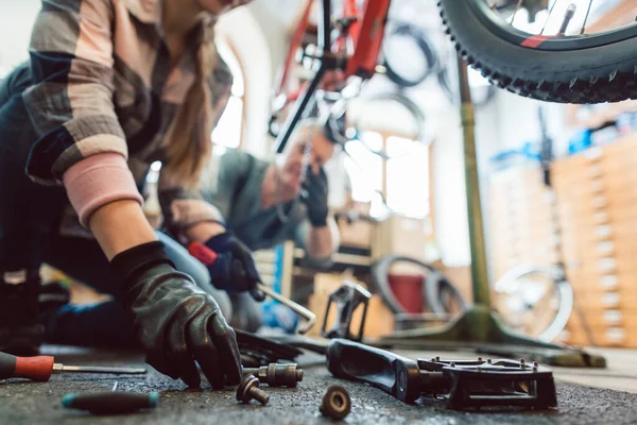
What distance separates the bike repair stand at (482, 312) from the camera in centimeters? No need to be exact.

Approx. 170 cm

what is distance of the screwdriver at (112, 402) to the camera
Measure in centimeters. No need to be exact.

Approx. 63 cm

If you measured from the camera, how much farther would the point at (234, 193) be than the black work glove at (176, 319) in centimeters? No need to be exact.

Approx. 138 cm

